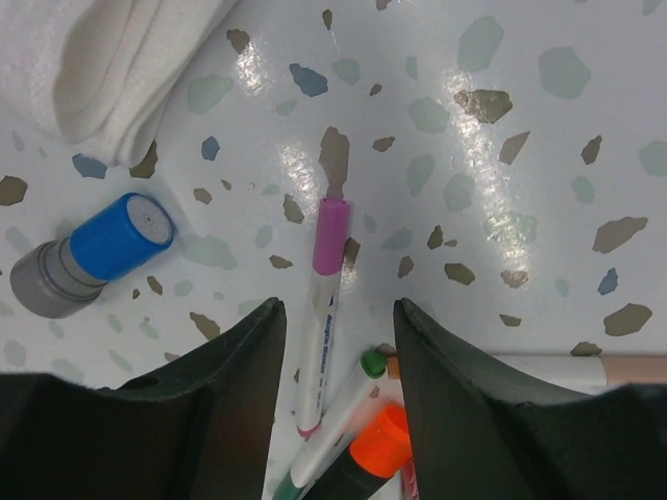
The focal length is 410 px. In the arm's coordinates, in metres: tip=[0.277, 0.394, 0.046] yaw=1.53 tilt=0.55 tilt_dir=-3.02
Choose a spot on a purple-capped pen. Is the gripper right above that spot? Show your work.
Purple-capped pen: pixel (321, 323)
Where the gripper would land: (346, 273)
Gap right in the image ~ -0.010 m
Gap up in the image ~ -0.023 m
Image right, in the arm's axes = (cos(yaw), sin(yaw)) = (cos(1.53), sin(1.53)) = (0.041, 0.999)
Image up, in the arm's axes = (-sin(yaw), cos(yaw)) = (-0.999, 0.041)
Move = gap right * image right + gap up * image up = -0.010 * (0.041, 0.999) + (-0.023) * (-0.999, 0.041) = (0.023, -0.011) m
Target = tip + move = (0.277, 0.394) + (0.023, -0.011) = (0.300, 0.383) m
Distance to move = sqrt(0.023**2 + (-0.011)**2) = 0.025 m
Lined up (within 0.02 m)? 0.025 >= 0.02, so no
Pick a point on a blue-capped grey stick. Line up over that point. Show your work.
Blue-capped grey stick: pixel (94, 255)
Where the gripper would land: (346, 273)
Gap right in the image ~ -0.099 m
Gap up in the image ~ 0.013 m
Image right, in the arm's axes = (cos(yaw), sin(yaw)) = (cos(1.53), sin(1.53)) = (0.041, 0.999)
Image up, in the arm's axes = (-sin(yaw), cos(yaw)) = (-0.999, 0.041)
Move = gap right * image right + gap up * image up = -0.099 * (0.041, 0.999) + 0.013 * (-0.999, 0.041) = (-0.017, -0.098) m
Target = tip + move = (0.277, 0.394) + (-0.017, -0.098) = (0.260, 0.296) m
Distance to move = sqrt((-0.017)**2 + (-0.098)**2) = 0.099 m
Lined up already (within 0.02 m)? 0.099 >= 0.02, so no
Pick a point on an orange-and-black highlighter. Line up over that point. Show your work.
Orange-and-black highlighter: pixel (375, 448)
Where the gripper would land: (346, 273)
Gap right in the image ~ 0.016 m
Gap up in the image ~ -0.086 m
Image right, in the arm's axes = (cos(yaw), sin(yaw)) = (cos(1.53), sin(1.53)) = (0.041, 0.999)
Image up, in the arm's axes = (-sin(yaw), cos(yaw)) = (-0.999, 0.041)
Move = gap right * image right + gap up * image up = 0.016 * (0.041, 0.999) + (-0.086) * (-0.999, 0.041) = (0.087, 0.012) m
Target = tip + move = (0.277, 0.394) + (0.087, 0.012) = (0.364, 0.406) m
Distance to move = sqrt(0.087**2 + 0.012**2) = 0.088 m
Lined up already (within 0.02 m)? 0.088 >= 0.02, so no
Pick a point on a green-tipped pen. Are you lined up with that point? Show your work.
Green-tipped pen: pixel (344, 406)
Where the gripper would land: (346, 273)
Gap right in the image ~ 0.000 m
Gap up in the image ~ -0.071 m
Image right, in the arm's axes = (cos(yaw), sin(yaw)) = (cos(1.53), sin(1.53)) = (0.041, 0.999)
Image up, in the arm's axes = (-sin(yaw), cos(yaw)) = (-0.999, 0.041)
Move = gap right * image right + gap up * image up = 0.000 * (0.041, 0.999) + (-0.071) * (-0.999, 0.041) = (0.071, -0.003) m
Target = tip + move = (0.277, 0.394) + (0.071, -0.003) = (0.348, 0.391) m
Distance to move = sqrt(0.071**2 + (-0.003)**2) = 0.071 m
Lined up (within 0.02 m)? 0.071 >= 0.02, so no
